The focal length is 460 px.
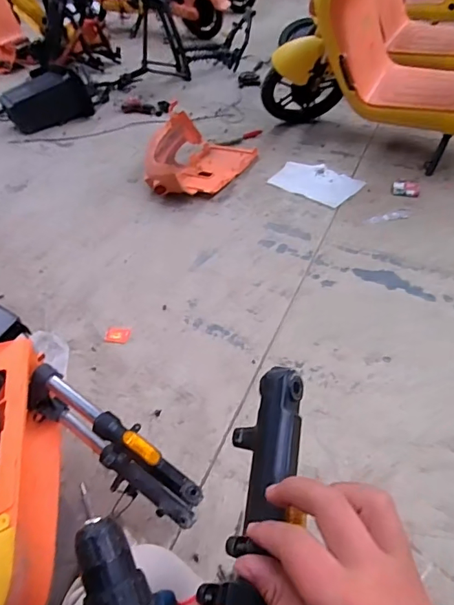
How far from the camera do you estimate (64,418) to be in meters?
0.884

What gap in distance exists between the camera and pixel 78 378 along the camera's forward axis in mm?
1121

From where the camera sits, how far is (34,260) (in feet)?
4.869

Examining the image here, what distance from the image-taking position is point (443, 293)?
4.252 ft

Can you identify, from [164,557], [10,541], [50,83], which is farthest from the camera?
[50,83]

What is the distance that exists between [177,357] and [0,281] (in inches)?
26.54

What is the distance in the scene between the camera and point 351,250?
1.452 m

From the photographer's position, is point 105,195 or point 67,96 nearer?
point 105,195

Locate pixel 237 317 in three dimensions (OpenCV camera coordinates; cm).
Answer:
(2.8, 4.0, 125.5)

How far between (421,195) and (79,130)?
1592mm

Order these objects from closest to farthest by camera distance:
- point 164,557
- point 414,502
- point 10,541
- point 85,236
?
1. point 164,557
2. point 10,541
3. point 414,502
4. point 85,236

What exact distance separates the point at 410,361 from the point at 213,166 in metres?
1.095

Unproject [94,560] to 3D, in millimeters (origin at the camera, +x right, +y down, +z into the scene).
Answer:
(-94, 181, 321)

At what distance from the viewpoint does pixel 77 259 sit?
147.6 centimetres

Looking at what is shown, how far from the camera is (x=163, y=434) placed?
1.004 m

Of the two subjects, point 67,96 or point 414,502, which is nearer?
point 414,502

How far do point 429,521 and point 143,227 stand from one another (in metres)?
1.193

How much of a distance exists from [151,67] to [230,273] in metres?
1.799

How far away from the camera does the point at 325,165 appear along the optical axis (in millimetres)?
1815

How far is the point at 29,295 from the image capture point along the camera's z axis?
53.84 inches

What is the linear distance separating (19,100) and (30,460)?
199.1cm

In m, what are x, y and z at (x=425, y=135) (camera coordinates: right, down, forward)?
(0.844, -0.709, 1.936)

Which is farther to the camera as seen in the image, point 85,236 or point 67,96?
point 67,96
